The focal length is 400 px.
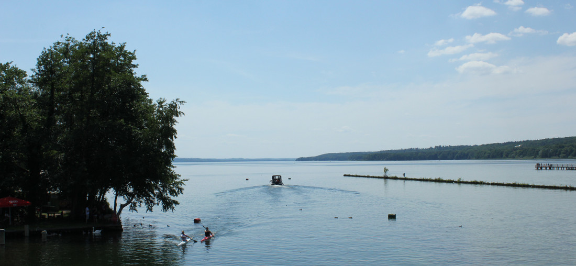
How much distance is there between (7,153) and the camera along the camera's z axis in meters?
32.2

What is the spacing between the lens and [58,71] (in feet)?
117

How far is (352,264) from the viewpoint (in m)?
25.8

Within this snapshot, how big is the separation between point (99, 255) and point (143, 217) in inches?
851

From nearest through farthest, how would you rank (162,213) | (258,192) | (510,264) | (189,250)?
(510,264)
(189,250)
(162,213)
(258,192)

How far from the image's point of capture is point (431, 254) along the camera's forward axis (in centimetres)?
2797

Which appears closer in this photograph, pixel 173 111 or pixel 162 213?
pixel 173 111

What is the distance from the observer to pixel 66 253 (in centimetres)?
2791

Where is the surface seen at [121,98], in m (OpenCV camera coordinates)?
(-14.55, -2.99, 35.22)

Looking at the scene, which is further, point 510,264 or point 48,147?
point 48,147

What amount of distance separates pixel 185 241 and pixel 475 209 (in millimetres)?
36547

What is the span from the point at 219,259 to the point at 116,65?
19950 millimetres

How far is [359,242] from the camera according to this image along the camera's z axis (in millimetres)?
32344

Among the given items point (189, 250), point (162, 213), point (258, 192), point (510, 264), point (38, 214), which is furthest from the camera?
point (258, 192)

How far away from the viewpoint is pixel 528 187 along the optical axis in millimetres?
76875

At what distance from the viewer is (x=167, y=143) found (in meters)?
34.8

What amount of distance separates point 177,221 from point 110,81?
59.4ft

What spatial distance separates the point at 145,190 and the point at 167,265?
1075 centimetres

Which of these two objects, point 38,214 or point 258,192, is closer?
point 38,214

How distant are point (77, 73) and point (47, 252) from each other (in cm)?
1478

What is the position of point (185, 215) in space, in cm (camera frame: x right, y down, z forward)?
(-1262, 1012, 4953)

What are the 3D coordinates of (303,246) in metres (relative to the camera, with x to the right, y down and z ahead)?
(1.19, 8.72, 31.08)

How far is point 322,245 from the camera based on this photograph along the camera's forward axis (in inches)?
1233
